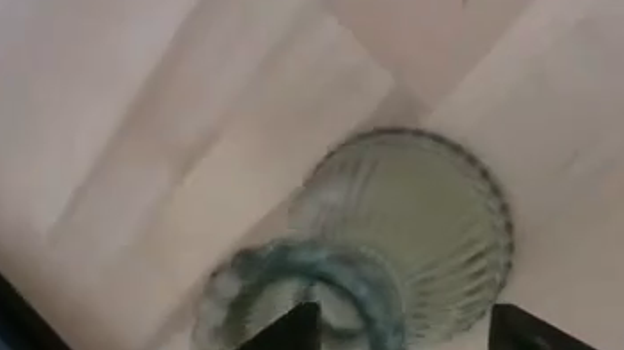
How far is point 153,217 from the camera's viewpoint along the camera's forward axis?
0.206 meters

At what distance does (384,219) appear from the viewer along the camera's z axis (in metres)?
0.173

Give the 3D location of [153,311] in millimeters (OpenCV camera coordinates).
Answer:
(-58, 50, 211)

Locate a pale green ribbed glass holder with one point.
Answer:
(381, 258)

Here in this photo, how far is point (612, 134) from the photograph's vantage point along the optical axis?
0.505 feet

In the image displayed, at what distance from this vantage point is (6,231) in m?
0.228

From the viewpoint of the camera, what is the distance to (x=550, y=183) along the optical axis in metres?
0.161

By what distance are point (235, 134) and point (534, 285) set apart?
0.344 ft

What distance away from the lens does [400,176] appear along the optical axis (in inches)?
6.79

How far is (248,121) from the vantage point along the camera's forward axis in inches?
7.46

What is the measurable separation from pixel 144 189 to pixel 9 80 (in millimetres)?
65

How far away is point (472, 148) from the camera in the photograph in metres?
0.167

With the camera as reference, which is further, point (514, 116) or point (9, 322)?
point (9, 322)

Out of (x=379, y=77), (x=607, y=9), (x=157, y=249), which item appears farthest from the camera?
(x=157, y=249)

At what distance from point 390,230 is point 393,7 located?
65mm

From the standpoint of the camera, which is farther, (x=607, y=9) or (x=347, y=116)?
(x=347, y=116)

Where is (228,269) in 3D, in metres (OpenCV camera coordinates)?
(-0.028, 0.032, 0.197)

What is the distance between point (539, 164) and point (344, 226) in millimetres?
60
